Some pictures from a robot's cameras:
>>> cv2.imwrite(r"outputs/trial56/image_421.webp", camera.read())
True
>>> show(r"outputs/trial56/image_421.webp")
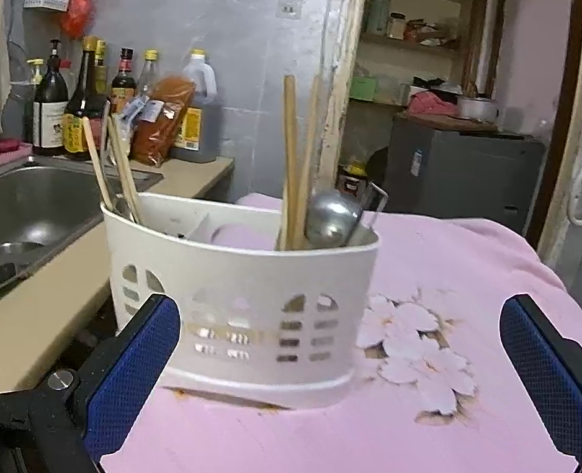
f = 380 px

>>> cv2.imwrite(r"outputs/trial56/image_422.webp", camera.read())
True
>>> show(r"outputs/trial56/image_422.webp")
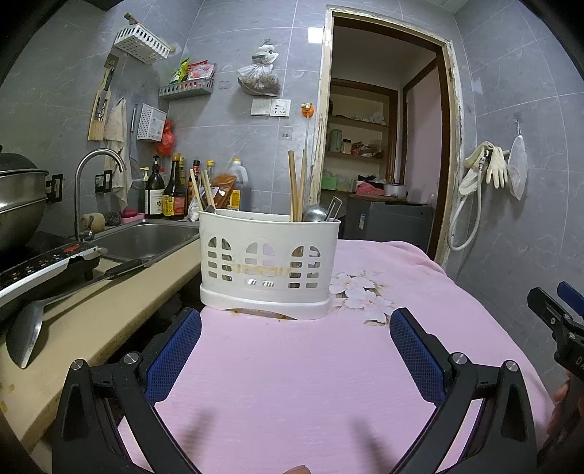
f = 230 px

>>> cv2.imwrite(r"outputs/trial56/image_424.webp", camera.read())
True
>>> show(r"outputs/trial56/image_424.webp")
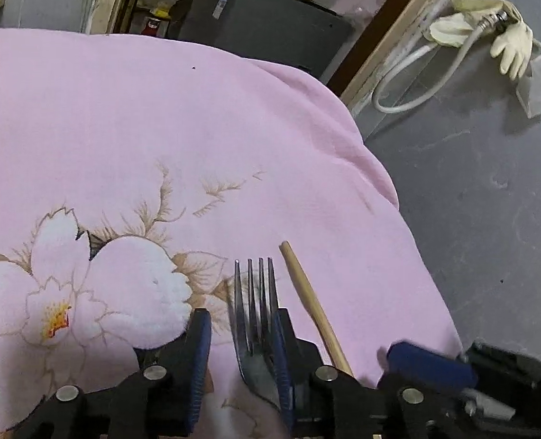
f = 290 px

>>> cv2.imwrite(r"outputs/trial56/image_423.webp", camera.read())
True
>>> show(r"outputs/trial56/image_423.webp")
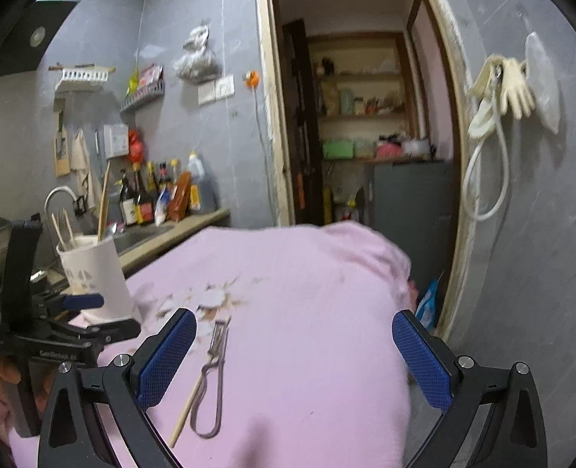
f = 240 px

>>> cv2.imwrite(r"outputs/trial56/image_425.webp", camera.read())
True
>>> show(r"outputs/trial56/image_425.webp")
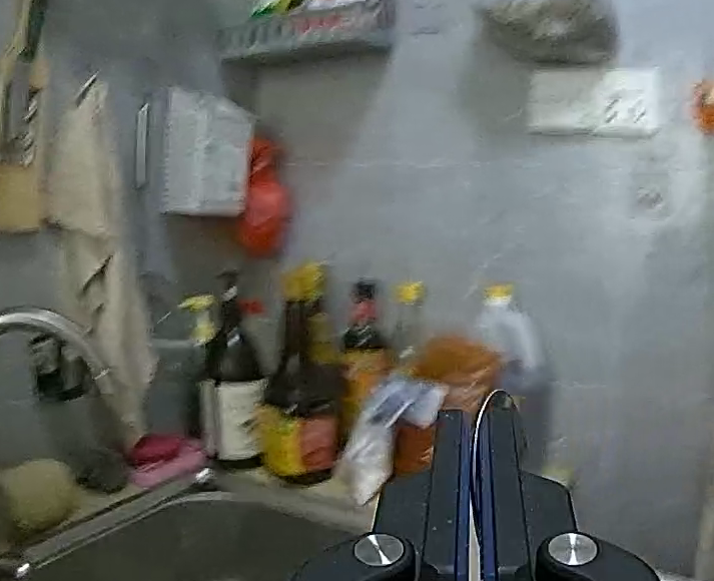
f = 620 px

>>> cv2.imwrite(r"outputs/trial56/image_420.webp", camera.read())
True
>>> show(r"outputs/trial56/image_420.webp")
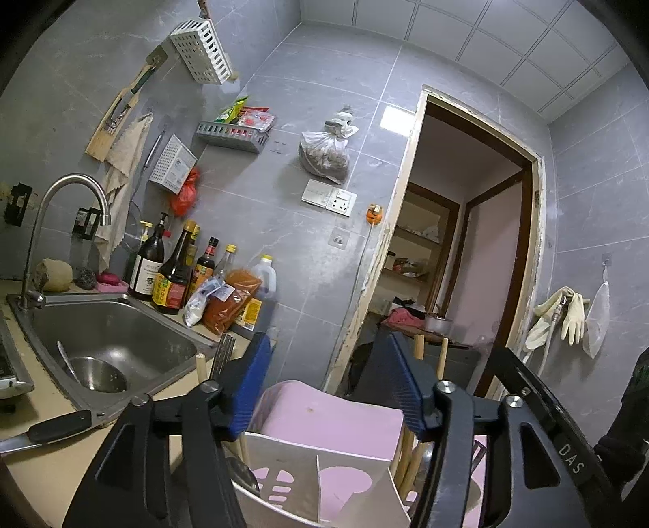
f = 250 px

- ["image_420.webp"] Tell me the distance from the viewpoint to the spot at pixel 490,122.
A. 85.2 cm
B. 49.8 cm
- A
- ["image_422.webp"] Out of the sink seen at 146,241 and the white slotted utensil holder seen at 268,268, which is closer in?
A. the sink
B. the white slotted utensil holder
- B
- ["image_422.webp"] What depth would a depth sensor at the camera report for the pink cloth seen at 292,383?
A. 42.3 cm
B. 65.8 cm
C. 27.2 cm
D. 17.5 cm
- D
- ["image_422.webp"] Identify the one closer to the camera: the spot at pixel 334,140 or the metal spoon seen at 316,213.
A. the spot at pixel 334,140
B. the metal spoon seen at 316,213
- B
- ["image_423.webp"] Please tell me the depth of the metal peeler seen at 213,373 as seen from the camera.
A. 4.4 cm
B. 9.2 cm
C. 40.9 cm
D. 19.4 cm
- D
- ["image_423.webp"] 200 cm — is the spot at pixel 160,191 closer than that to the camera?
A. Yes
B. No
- A
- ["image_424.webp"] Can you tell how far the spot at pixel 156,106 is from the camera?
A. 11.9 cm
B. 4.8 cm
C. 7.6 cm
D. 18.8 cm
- D
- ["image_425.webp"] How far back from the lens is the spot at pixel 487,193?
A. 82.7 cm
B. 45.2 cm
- A
